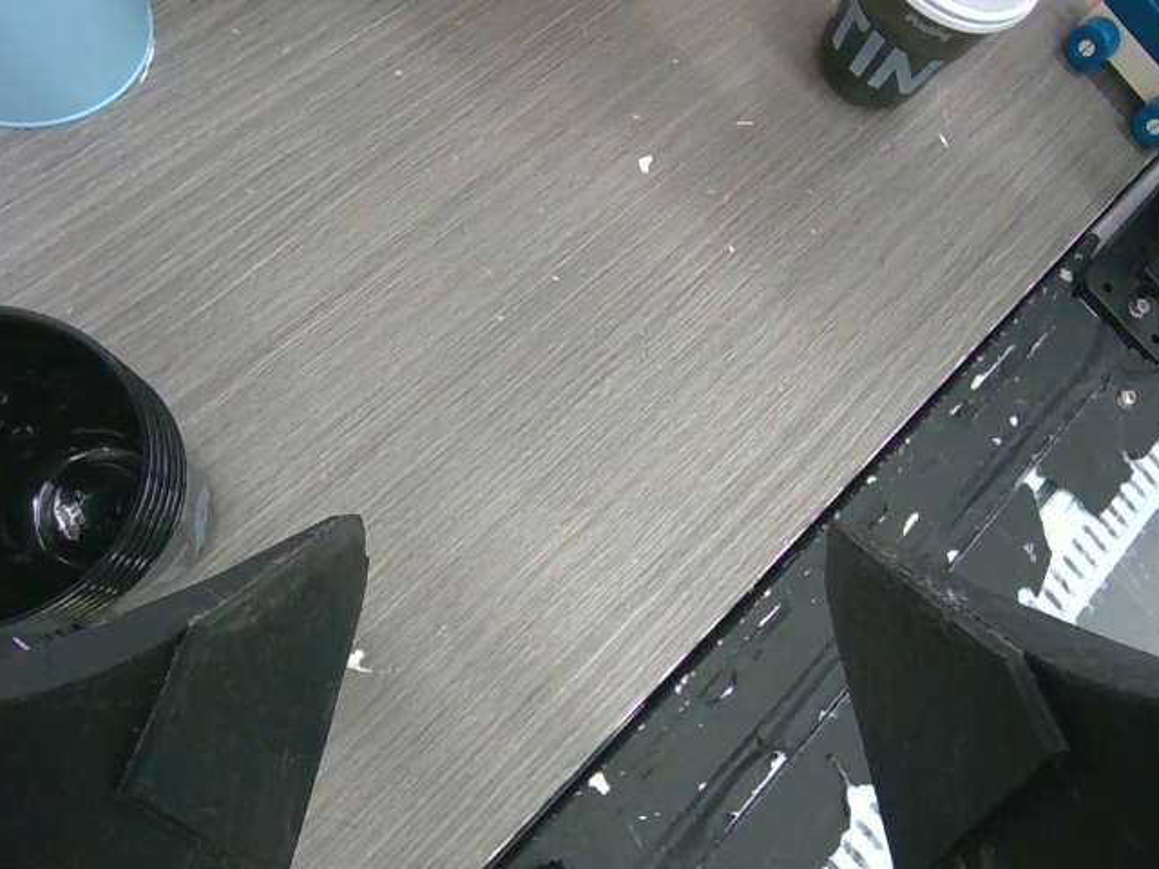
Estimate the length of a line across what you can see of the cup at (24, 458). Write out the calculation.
Physical size ≈ 8.7 cm
Edge pixels: (24, 312), (24, 632)
Size in the image = 632 - 312 = 320 px
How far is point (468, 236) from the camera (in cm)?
37.7
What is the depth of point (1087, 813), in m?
0.069
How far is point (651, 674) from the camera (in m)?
0.351
